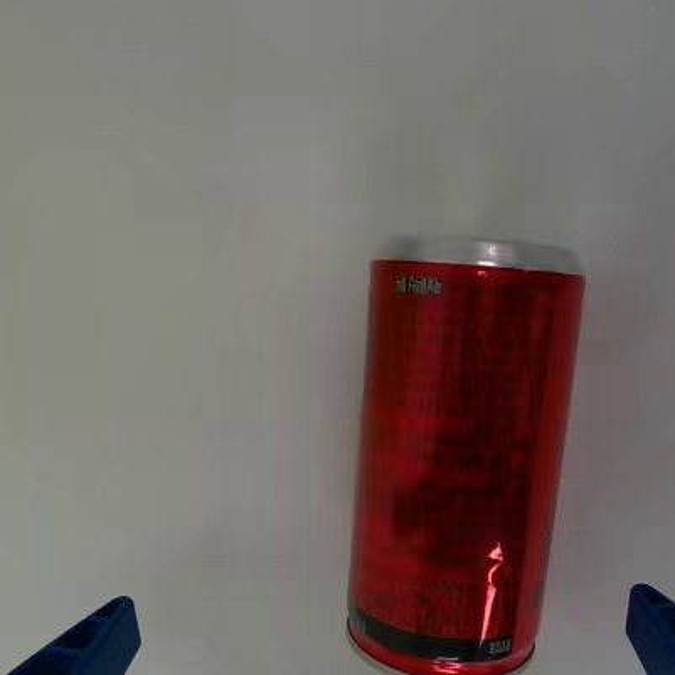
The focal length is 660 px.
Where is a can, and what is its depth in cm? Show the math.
Location: (463, 462)
Endpoints: (359, 450), (559, 470)
Apparent size = √((559 - 359)² + (470 - 450)²) = 201 px
True size ≈ 4.8 cm
Depth = focal length · true size / apparent size = 660 · 4.8 / 201 = 15.8 cm
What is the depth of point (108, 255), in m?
0.222
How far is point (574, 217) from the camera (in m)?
0.176
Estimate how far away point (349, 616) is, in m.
0.177
